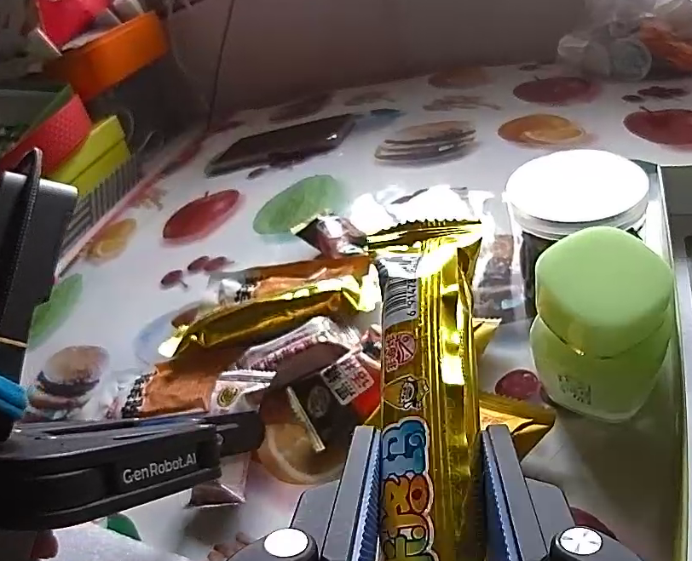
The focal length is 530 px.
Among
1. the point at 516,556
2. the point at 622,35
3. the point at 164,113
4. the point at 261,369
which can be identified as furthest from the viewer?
the point at 164,113

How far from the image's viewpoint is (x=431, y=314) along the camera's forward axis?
126mm

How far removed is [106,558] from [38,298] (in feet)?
0.504

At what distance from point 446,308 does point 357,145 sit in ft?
1.324

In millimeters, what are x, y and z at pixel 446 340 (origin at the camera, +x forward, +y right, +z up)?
(122, 24, -14)

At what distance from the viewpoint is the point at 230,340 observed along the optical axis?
0.301 meters

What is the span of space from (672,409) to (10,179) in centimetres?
25.1

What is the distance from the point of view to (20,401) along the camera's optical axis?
119 mm

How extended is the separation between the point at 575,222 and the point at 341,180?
0.889 ft

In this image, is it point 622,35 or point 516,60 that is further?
point 516,60

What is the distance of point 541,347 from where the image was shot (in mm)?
190

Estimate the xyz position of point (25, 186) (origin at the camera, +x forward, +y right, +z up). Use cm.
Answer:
(13.1, -9.4, 2.8)

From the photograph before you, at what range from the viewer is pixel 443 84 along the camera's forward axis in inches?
23.21

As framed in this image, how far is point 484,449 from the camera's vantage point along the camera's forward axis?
0.104 m

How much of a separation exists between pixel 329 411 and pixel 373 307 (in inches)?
2.96

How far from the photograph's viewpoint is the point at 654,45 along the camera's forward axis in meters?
0.434

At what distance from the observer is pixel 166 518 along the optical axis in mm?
227

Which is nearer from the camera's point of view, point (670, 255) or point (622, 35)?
point (670, 255)

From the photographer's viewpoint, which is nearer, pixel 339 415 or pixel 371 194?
pixel 339 415

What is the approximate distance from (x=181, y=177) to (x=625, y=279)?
0.549m

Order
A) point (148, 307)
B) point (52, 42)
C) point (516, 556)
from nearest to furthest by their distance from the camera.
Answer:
point (516, 556), point (148, 307), point (52, 42)

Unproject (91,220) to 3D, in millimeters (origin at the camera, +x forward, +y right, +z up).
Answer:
(618, -330, 79)

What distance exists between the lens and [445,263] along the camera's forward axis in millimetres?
137
